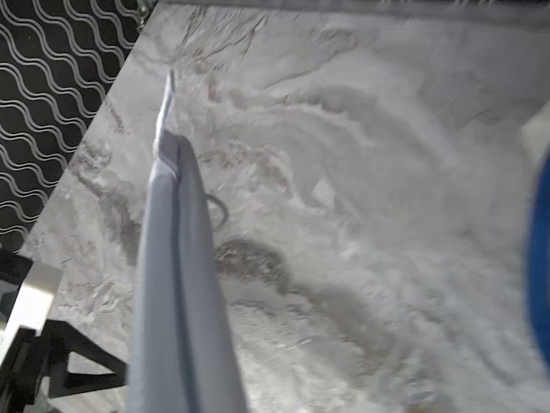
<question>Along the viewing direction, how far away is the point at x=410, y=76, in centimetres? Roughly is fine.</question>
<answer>approx. 45 centimetres</answer>
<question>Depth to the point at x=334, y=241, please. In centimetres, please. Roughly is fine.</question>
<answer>approx. 40 centimetres</answer>
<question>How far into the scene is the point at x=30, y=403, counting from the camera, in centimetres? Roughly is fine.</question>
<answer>approx. 19 centimetres</answer>
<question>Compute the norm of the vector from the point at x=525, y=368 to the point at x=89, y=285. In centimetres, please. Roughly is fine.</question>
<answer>approx. 50 centimetres</answer>
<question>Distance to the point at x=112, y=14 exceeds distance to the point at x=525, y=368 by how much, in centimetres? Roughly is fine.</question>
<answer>approx. 33 centimetres</answer>
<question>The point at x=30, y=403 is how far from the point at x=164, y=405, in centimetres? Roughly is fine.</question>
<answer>approx. 14 centimetres</answer>
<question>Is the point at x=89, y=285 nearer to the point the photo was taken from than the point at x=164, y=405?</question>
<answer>nope</answer>
